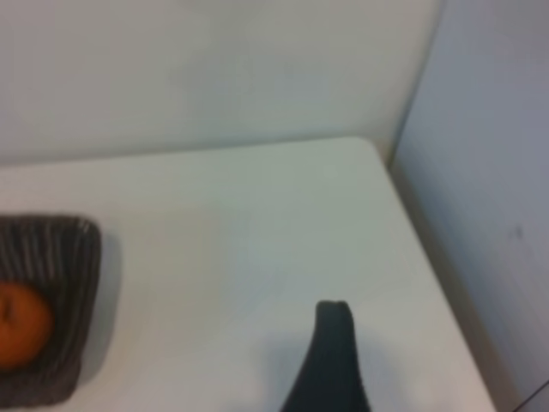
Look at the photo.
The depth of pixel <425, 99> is 66.1 centimeters.
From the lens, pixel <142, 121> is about 63.2 centimeters away.
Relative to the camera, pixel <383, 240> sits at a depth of 57.9 centimeters.
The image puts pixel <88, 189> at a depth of 65.5 centimeters.
